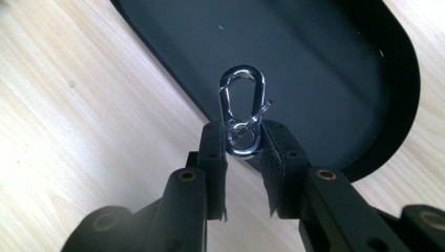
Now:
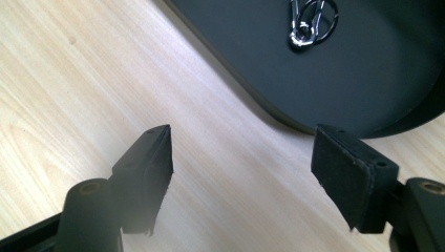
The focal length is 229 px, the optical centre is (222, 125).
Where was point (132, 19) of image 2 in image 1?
[127, 67]
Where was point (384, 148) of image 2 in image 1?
hidden
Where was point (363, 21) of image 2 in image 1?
[326, 82]
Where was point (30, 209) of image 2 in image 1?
[39, 233]
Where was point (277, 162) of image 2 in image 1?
[250, 196]
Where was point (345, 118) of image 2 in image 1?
hidden
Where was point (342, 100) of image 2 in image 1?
[304, 148]
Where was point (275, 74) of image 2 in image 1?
hidden
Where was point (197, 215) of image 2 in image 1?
hidden
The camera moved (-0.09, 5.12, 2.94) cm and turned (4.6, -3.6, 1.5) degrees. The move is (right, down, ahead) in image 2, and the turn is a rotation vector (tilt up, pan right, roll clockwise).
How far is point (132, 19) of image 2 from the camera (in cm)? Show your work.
Same point in image 1: (127, 67)
Lens distortion: small
Corrected for the turn = (127, 67) rotated by (-4.6, 3.6, -1.5) degrees = (144, 90)
Shift in y = 90 - 19 = 71 px
Pixels from centre = 90 - 125 = -35 px
Depth = (focal length × move down - pixels from centre × move ahead) / shift = (229 × 5.12 - (-35) × 2.94) / 71 = (1172.48 - (-102.9)) / 71 = 1275.38 / 71 = 18.0 cm
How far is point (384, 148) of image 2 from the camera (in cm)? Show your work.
Same point in image 1: hidden, so can't triangulate
Estimated depth ≈ 15.8 cm
